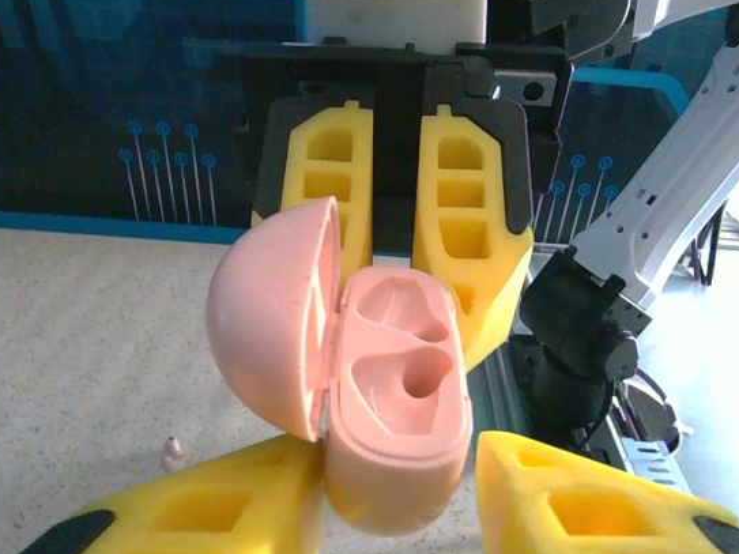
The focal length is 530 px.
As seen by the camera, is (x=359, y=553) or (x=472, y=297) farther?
(x=359, y=553)

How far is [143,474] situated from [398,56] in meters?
0.383

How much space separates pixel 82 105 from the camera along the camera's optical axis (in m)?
0.677

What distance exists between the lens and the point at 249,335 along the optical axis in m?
0.070

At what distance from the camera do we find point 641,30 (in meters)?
0.247

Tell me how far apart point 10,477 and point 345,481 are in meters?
0.438

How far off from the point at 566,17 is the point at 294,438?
20.2 centimetres

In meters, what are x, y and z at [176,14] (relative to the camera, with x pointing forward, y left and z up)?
(0.613, 0.224, 0.304)

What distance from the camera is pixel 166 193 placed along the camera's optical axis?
2.409 feet

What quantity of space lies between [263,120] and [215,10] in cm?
54.2

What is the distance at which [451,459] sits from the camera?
0.070 meters

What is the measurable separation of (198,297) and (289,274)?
1.826ft

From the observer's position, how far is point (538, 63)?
0.150 metres

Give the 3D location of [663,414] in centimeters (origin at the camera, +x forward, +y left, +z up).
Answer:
(47.1, -26.8, -12.6)

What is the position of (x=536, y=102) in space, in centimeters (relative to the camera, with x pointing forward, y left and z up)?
(15.5, -5.0, 5.2)

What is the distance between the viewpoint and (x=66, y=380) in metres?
0.487

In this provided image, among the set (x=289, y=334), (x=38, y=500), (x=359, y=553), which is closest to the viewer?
(x=289, y=334)

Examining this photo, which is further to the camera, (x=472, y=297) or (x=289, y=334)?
(x=472, y=297)

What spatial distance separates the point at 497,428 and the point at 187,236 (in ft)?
1.595

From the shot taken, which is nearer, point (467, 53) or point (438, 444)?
point (438, 444)

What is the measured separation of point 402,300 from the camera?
0.099 metres

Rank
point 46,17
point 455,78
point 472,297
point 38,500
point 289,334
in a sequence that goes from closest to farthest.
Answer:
point 289,334 < point 472,297 < point 455,78 < point 38,500 < point 46,17

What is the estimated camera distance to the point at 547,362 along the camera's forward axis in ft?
1.422
